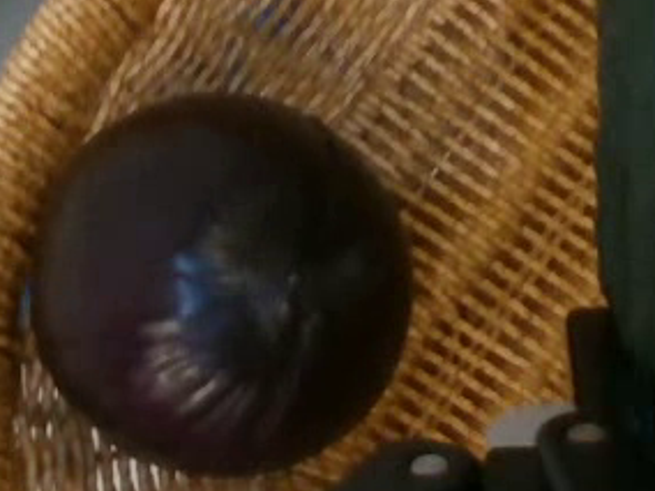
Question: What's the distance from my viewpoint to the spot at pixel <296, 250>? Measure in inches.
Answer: 10.7

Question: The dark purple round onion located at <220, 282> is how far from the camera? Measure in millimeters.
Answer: 268

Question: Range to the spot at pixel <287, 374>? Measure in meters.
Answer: 0.274

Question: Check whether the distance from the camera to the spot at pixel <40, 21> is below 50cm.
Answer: Yep

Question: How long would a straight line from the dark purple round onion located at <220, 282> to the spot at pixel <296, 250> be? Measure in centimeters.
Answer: 1.6

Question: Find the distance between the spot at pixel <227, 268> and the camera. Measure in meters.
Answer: 0.268

